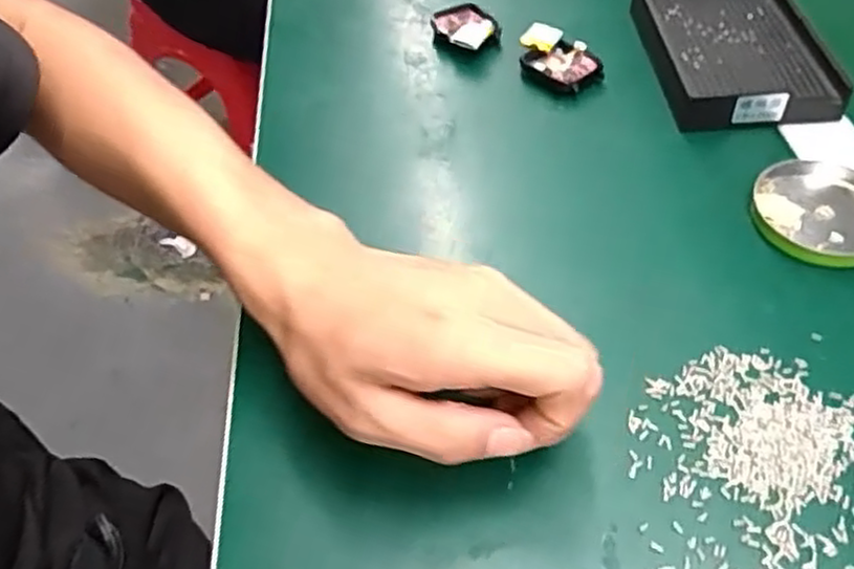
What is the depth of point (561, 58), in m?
0.452
